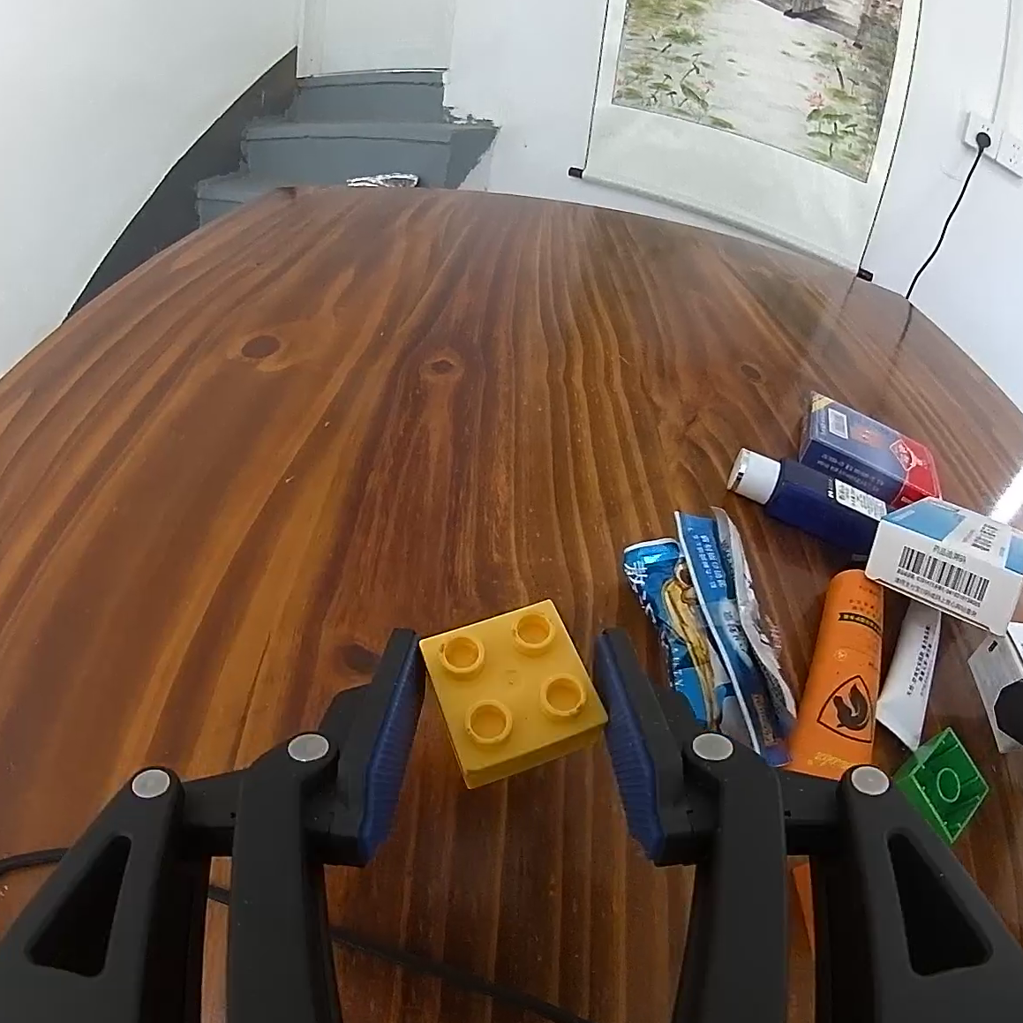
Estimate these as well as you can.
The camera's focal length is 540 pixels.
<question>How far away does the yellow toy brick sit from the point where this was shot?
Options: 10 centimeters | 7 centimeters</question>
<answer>10 centimeters</answer>
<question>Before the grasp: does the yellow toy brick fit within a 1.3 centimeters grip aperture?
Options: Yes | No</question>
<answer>No</answer>
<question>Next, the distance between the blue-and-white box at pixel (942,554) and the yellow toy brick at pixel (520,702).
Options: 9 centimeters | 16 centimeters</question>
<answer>16 centimeters</answer>
